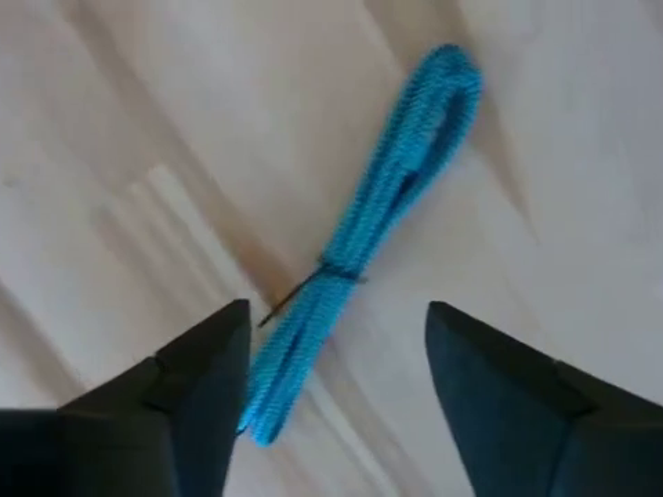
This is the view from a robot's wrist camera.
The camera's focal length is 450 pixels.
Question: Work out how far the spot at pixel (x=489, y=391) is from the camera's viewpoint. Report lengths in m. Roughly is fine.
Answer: Around 0.08 m.

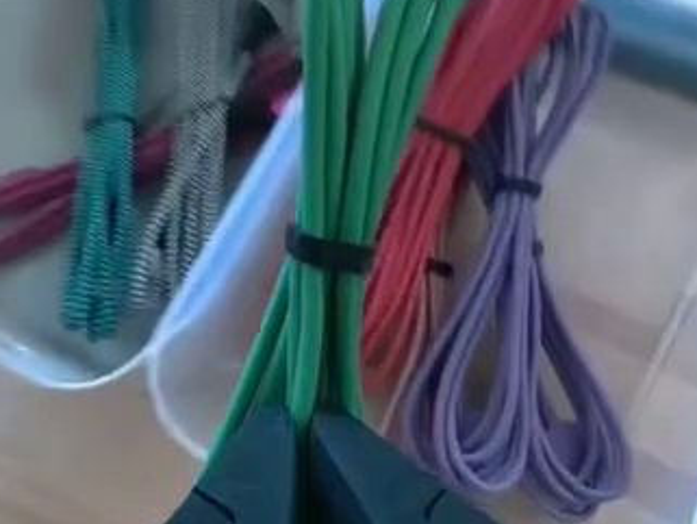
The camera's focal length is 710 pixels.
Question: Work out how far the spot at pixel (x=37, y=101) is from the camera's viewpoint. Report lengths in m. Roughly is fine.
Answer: Around 0.28 m.

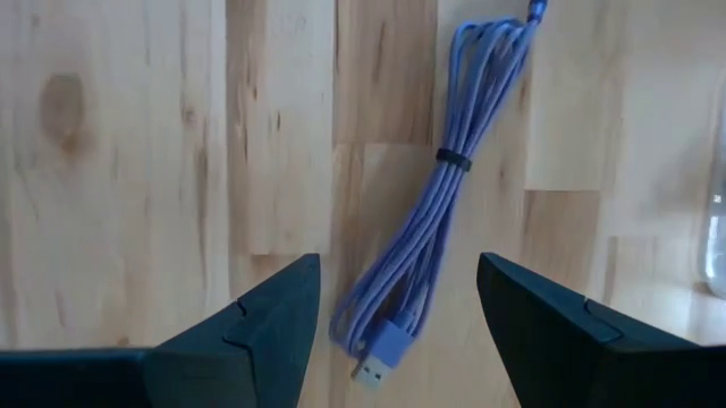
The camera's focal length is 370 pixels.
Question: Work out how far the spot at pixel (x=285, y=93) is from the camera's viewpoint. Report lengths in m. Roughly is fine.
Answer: Around 0.16 m.

